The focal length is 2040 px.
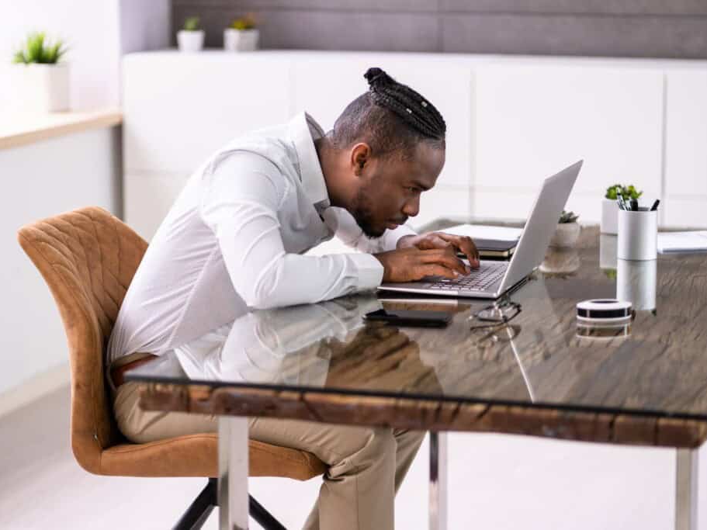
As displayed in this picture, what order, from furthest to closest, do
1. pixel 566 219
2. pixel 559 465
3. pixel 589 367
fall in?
1. pixel 559 465
2. pixel 566 219
3. pixel 589 367

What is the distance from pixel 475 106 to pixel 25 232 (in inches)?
142

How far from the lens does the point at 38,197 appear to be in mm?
7416

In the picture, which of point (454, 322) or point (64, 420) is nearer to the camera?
point (454, 322)

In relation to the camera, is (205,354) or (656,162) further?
(656,162)

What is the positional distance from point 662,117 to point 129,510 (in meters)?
2.57

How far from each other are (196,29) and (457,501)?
344cm

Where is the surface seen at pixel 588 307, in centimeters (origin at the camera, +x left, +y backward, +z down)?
(-43, -370, 8)

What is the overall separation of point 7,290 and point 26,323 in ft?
0.83

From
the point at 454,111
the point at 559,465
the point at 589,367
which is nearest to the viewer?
the point at 589,367

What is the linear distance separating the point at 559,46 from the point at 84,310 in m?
4.30

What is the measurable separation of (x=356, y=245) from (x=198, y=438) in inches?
43.2

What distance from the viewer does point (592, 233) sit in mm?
5416

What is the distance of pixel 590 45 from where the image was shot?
26.4 ft

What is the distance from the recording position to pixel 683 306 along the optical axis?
13.0 feet

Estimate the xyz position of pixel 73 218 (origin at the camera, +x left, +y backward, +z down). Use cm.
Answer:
(62, -451, -10)

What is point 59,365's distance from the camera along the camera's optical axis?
7707mm

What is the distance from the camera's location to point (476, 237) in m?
5.13

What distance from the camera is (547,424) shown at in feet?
9.35

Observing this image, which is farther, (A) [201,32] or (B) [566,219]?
(A) [201,32]

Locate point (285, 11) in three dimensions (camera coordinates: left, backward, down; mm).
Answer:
(290, -8679, -1077)

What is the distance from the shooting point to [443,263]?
4.16 m

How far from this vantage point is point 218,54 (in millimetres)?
8193
